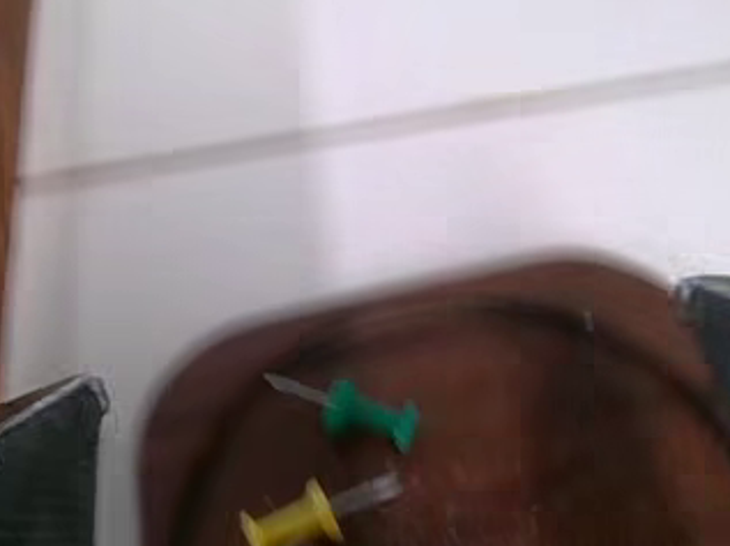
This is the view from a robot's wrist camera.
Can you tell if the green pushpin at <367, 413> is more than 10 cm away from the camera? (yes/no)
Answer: yes
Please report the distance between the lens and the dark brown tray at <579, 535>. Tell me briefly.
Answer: That's 14.3 cm.
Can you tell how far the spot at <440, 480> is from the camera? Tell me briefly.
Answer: Maybe 14.8 cm.
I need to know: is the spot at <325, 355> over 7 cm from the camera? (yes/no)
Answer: yes
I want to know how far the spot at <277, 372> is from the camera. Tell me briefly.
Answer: I'd say 15.9 cm.
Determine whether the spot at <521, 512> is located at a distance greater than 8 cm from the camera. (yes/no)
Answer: yes
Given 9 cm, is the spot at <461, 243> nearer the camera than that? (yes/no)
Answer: no
